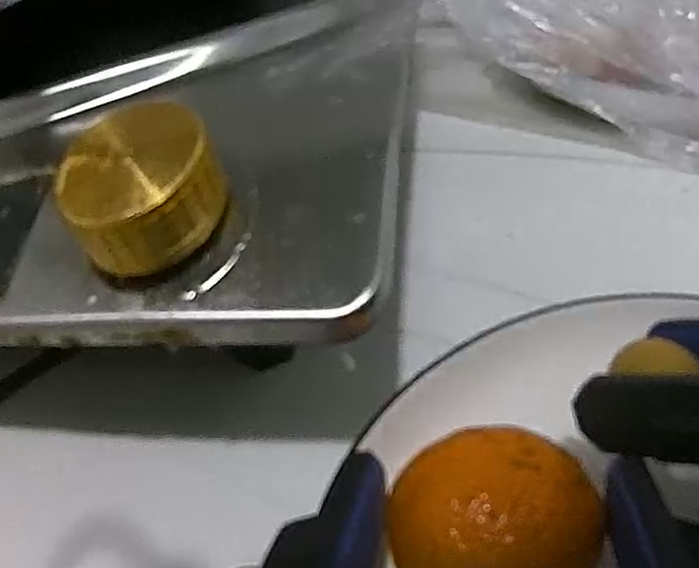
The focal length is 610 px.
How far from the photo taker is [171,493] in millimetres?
169

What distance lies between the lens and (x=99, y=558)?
0.153 meters

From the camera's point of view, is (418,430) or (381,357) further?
(381,357)

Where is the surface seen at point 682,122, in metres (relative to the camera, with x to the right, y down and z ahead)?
(0.173, -0.090, 0.282)

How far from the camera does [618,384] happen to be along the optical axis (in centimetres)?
11.8

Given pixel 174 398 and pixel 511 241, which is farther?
pixel 511 241

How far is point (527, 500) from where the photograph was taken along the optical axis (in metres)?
0.101

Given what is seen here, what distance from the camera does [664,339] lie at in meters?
0.135

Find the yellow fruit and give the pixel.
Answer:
(653, 359)

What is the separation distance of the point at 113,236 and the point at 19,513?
0.109 metres

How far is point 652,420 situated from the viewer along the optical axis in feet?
0.350

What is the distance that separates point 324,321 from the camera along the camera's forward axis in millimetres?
128

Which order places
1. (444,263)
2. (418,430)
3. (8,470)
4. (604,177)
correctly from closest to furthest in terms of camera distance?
(418,430), (8,470), (444,263), (604,177)

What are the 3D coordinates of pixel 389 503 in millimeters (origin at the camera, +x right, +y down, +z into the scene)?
(7, 42, 113)

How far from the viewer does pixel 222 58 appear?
0.697ft

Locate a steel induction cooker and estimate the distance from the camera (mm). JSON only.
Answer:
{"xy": [96, 235], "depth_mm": 124}

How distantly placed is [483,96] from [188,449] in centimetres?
29.5

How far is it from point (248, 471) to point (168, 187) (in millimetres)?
89

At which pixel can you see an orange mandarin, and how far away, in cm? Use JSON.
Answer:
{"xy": [494, 523], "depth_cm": 9.9}

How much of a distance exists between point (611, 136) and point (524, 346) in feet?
0.704
